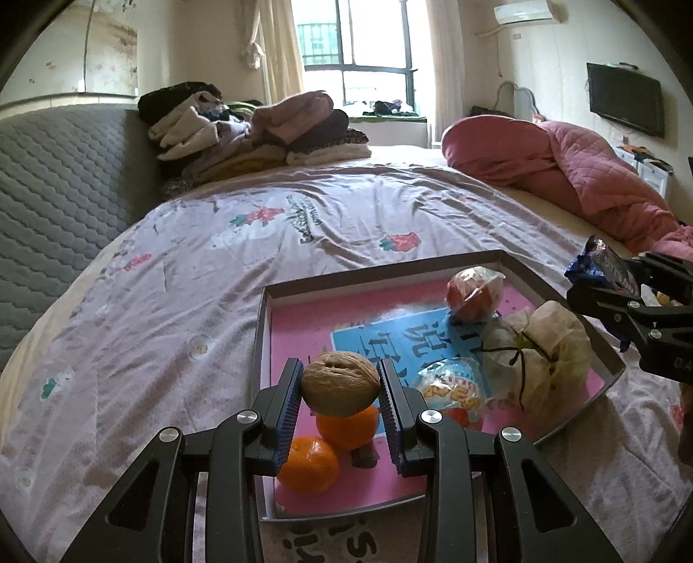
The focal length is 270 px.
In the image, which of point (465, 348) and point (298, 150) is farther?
point (298, 150)

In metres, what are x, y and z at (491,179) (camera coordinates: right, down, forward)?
(0.466, -0.369, 0.685)

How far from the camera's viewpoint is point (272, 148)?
1.045m

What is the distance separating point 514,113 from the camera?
86.53 inches

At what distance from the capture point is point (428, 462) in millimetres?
65

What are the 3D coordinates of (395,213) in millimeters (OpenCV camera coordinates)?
(101, -158, 485)

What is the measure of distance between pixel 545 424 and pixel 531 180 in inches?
31.24

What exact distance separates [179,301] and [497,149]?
0.913m

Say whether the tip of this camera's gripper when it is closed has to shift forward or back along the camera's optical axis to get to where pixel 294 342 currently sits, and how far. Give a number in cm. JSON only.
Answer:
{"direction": "forward", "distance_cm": 11.6}

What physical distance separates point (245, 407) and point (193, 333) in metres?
0.117

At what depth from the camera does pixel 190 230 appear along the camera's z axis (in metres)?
0.494

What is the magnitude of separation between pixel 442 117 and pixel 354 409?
3.108 meters

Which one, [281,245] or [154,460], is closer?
[154,460]

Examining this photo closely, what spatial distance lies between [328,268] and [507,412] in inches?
10.60

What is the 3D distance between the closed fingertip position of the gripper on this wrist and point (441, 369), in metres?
0.064

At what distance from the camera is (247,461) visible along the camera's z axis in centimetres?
6.5

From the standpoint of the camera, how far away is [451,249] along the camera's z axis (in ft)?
1.243

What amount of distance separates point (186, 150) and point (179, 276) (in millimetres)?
903

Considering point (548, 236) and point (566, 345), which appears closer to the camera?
point (566, 345)

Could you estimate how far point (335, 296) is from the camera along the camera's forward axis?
11.59 inches

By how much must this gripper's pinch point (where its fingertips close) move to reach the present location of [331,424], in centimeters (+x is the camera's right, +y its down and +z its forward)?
(-0.6, 4.1, 1.6)

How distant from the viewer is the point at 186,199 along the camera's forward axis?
0.726 meters

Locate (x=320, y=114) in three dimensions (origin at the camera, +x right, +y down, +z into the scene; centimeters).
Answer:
(-9.3, -77.7, 94.9)

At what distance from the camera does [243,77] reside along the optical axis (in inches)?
70.12

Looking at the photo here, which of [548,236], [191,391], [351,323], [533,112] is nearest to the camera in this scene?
[191,391]

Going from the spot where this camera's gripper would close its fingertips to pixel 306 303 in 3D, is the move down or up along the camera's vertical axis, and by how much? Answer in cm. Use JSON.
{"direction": "up", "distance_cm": 2.7}

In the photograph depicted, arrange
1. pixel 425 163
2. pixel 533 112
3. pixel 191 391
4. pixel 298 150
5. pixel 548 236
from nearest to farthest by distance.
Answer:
pixel 191 391 < pixel 548 236 < pixel 425 163 < pixel 298 150 < pixel 533 112
